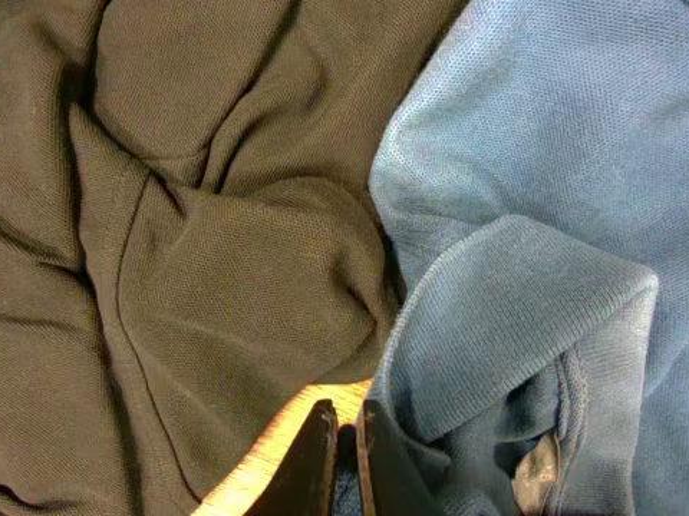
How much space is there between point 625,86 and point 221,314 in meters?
0.14

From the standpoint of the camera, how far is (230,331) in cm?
14.5

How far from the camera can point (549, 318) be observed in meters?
0.11

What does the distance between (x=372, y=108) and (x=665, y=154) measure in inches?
3.53

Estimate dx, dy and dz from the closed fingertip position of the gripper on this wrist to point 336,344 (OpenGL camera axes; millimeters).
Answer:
(-3, 6, -53)

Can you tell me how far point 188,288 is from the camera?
0.458ft

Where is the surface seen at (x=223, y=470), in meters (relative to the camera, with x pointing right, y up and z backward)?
(-0.046, -0.081, -0.176)

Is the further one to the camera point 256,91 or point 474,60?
point 256,91

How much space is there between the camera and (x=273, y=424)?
18.4 centimetres

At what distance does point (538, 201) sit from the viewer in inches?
5.54

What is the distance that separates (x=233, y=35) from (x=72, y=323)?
10.7cm

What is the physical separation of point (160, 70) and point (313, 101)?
0.05 metres

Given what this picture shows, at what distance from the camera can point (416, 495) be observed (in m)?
0.06

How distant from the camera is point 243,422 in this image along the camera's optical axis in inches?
6.70

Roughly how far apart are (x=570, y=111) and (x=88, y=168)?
0.15 meters

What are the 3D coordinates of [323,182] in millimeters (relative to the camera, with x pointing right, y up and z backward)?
(-6, 23, -144)

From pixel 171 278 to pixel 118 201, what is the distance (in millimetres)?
32

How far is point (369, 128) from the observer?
15.0cm

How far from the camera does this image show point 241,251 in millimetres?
135

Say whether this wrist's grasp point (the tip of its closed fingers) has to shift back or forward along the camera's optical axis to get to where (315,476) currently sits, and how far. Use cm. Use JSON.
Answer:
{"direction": "back", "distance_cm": 3.1}

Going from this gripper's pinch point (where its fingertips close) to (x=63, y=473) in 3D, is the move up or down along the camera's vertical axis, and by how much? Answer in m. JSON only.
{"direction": "down", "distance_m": 0.041}

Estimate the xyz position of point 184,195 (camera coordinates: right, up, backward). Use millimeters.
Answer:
(-51, 20, -149)

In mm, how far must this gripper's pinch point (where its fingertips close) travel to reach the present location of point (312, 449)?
24

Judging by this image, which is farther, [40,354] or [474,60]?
[40,354]
